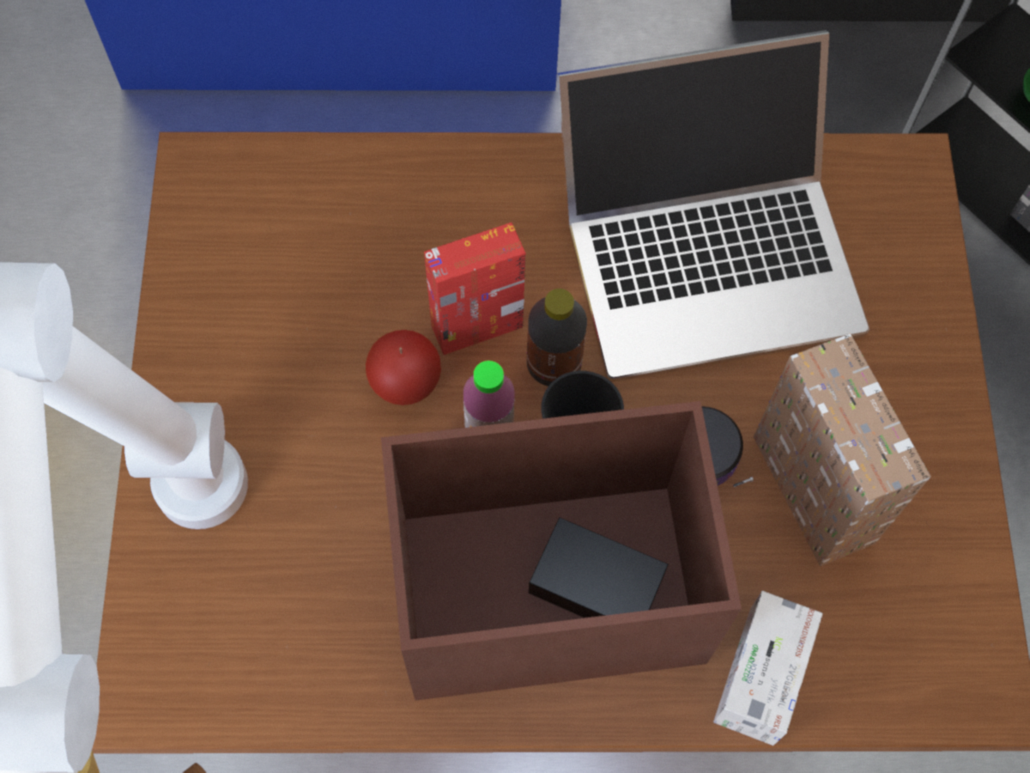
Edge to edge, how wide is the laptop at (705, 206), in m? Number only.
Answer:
0.30
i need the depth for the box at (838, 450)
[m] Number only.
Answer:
1.29
